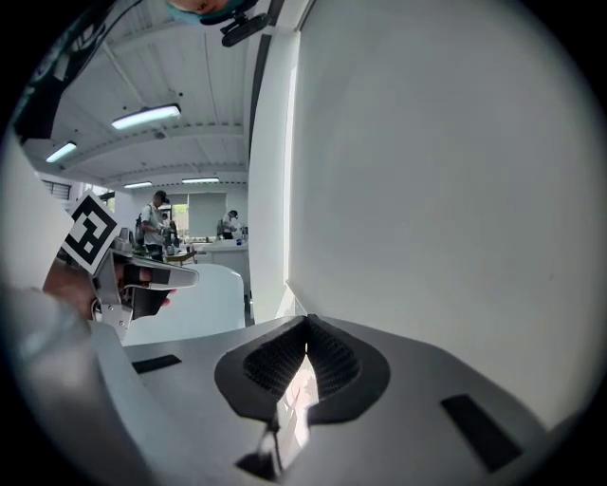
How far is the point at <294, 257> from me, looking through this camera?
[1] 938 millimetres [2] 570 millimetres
2

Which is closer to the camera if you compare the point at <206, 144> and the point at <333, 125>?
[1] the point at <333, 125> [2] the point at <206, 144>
1

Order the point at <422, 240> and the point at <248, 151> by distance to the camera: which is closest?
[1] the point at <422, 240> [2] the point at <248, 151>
1

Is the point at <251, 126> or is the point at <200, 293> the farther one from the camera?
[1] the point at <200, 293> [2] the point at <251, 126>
2

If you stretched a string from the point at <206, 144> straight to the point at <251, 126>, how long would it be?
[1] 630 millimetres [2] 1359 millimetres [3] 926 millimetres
2

